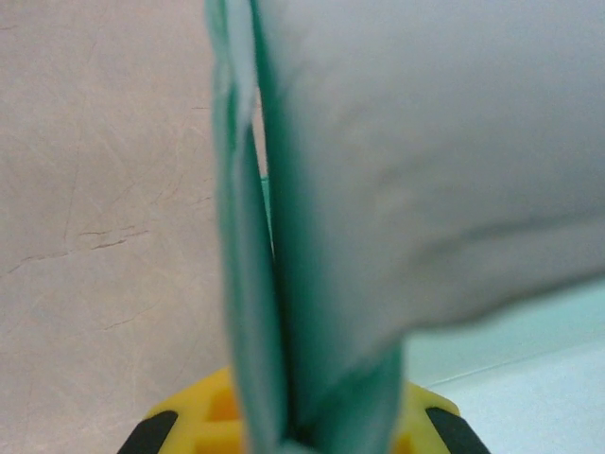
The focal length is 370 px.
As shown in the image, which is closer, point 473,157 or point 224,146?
point 224,146

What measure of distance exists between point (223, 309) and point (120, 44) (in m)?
0.10

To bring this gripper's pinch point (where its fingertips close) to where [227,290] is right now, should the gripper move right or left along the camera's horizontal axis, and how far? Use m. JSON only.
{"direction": "left", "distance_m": 0.028}

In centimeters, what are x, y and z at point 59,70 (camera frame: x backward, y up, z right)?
(-10.9, 4.7, -7.1)

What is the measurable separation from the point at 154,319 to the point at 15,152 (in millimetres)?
67

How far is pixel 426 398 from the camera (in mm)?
66

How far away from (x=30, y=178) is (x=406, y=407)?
116 millimetres

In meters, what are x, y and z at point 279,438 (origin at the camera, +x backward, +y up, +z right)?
(-0.055, -0.031, -0.003)

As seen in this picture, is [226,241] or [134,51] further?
[226,241]

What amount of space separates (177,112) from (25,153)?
0.05 m

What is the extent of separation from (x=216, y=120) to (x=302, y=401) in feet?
0.33

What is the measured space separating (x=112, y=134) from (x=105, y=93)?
13 mm

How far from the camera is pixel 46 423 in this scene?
11.6 centimetres

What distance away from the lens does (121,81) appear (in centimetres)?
11.8

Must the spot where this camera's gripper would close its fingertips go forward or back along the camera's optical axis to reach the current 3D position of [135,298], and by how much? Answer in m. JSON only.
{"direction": "forward", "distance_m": 0.034}

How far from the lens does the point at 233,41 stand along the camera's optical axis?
127 millimetres

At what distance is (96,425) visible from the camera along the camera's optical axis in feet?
0.41

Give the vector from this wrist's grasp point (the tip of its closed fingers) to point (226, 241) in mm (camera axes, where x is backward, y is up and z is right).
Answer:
(-50, 30, -28)

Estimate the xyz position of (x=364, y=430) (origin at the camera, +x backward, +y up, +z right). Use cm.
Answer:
(-5.7, -3.2, 1.0)

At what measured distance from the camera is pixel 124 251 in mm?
123

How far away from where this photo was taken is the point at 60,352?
4.58 inches

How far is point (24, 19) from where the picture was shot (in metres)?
0.10

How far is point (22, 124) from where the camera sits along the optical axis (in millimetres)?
106

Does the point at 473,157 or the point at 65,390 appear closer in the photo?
the point at 65,390

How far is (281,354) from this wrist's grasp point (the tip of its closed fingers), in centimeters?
1.6
